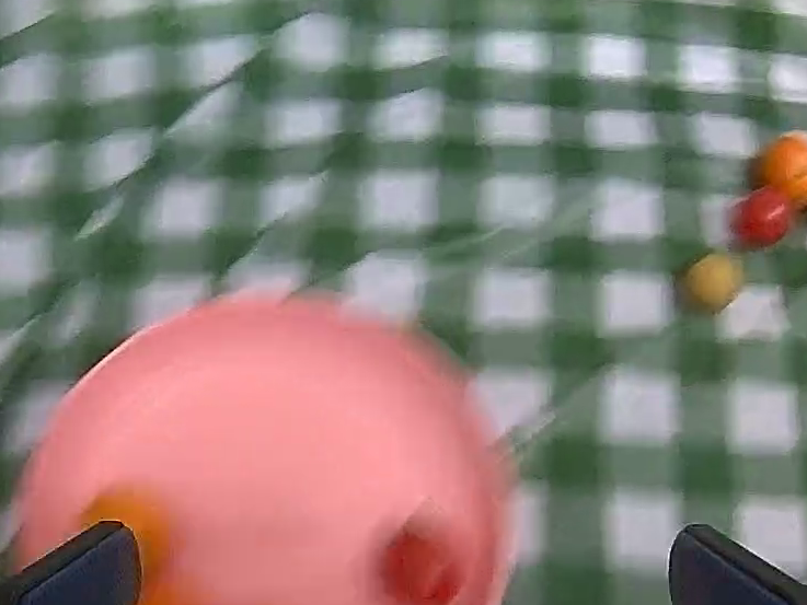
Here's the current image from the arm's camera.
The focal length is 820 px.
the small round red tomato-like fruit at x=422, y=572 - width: 32 millimetres
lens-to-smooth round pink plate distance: 345 millimetres
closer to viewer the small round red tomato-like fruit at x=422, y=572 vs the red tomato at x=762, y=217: The small round red tomato-like fruit
